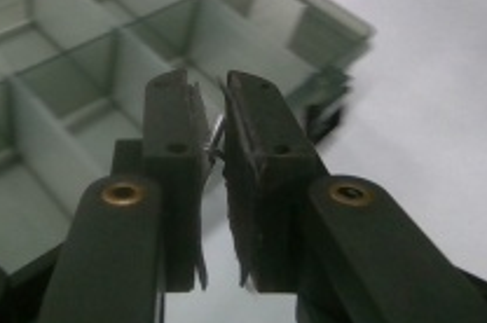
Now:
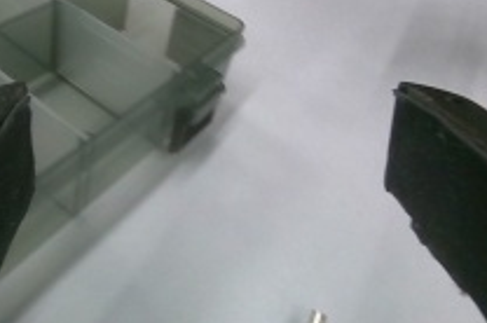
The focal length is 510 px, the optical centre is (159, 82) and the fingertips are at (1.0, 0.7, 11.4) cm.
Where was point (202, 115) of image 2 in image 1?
[329, 114]
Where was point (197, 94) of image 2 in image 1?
[327, 94]
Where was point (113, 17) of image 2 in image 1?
[240, 9]
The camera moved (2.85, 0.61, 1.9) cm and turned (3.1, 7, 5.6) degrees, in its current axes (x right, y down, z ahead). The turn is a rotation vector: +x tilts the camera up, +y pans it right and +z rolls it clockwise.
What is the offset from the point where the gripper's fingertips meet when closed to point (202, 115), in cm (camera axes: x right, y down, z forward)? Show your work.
Match in image 1: (329, 114)
Lens distortion: small
Corrected for the turn = (329, 114) rotated by (-3.1, -7, -5.6) degrees = (266, 127)
Shift in x = 266 - 202 = 64 px
Pixels from centre = 266 - 159 = 107 px
Depth = (focal length · move right - pixels from centre · move ahead) / shift = (510 · 2.85 - 107 · 1.9) / 64 = (1453.5 - 203.3) / 64 = 1250.2 / 64 = 19.5 cm
Right of the camera = (x - centre x) · depth / focal length = (202 - 159) · 19.5 / 510 = 1.6 cm
Down from the camera = (y - centre y) · depth / focal length = (115 - 82) · 19.5 / 510 = 1.3 cm
From the fingertips = (right, down, depth) - fingertips = (1.6, 1.3, 19.5) - (1.0, 0.7, 11.4) = (0.6, 0.6, 8.1) cm
Between the fingers? no
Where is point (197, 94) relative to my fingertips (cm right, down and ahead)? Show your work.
Match in image 1: (327, 94)
Lens distortion: small
Corrected for the turn = (327, 94) rotated by (-3.1, -7, -5.6) degrees = (262, 108)
Shift in x = 262 - 197 = 65 px
Pixels from centre = 262 - 159 = 103 px
Depth = (focal length · move right - pixels from centre · move ahead) / shift = (510 · 2.85 - 103 · 1.9) / 65 = (1453.5 - 195.7) / 65 = 1257.8 / 65 = 19.4 cm
Right of the camera = (x - centre x) · depth / focal length = (197 - 159) · 19.4 / 510 = 1.4 cm
Down from the camera = (y - centre y) · depth / focal length = (94 - 82) · 19.4 / 510 = 0.5 cm
From the fingertips = (right, down, depth) - fingertips = (1.4, 0.5, 19.4) - (1.0, 0.7, 11.4) = (0.4, -0.2, 8.0) cm
Between the fingers? no
